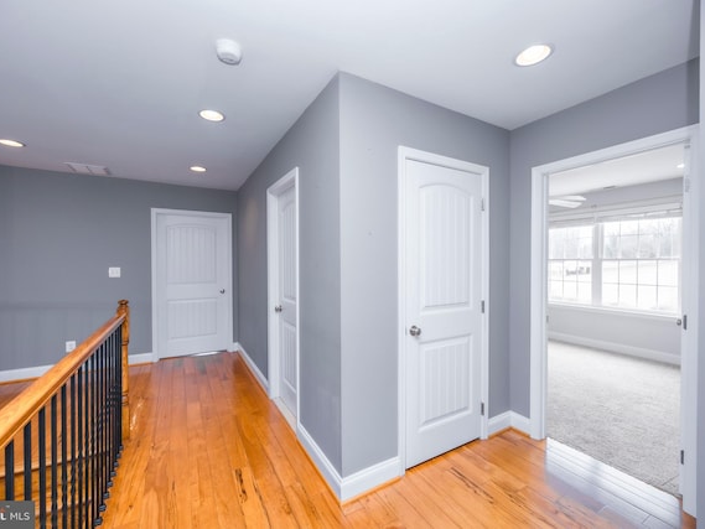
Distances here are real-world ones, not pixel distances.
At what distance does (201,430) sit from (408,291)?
2.02 metres

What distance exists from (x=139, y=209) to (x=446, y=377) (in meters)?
4.30

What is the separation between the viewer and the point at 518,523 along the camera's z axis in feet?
5.29

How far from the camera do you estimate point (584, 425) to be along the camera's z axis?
2592 mm

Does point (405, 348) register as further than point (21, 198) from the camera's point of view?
No

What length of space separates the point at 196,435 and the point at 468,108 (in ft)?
10.6

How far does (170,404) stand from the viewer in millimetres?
2890

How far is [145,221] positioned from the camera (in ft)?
13.4

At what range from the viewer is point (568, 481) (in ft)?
6.31

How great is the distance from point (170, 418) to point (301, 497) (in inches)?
61.4

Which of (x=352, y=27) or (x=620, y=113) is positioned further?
(x=620, y=113)

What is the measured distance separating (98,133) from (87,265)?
2097 millimetres

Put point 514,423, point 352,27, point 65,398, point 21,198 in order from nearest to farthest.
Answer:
1. point 65,398
2. point 352,27
3. point 514,423
4. point 21,198

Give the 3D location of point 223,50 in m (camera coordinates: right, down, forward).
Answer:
(-0.65, -1.08, 1.52)

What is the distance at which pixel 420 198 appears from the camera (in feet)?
6.75

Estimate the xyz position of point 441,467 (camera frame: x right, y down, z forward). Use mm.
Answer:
(594, 1360, 2055)

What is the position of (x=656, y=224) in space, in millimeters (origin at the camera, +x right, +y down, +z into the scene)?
(4328, -563, 4463)

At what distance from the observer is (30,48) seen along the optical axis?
1.52 m

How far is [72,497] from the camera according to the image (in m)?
1.29

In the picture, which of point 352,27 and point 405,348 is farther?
point 405,348

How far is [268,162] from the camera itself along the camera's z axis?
3.11 metres

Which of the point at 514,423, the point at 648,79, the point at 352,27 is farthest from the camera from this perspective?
the point at 514,423

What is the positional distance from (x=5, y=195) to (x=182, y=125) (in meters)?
2.82
